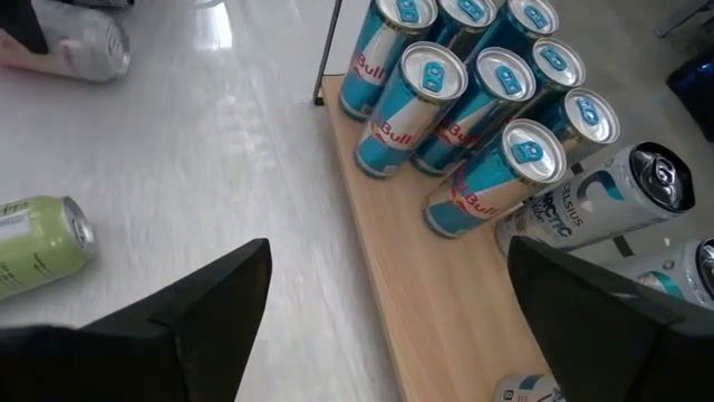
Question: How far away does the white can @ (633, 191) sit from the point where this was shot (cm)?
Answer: 24.2 cm or so.

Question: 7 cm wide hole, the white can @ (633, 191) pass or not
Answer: Yes

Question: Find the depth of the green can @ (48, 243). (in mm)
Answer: About 258 mm.

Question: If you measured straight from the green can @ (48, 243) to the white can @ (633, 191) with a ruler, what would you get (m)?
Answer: ~0.411 m

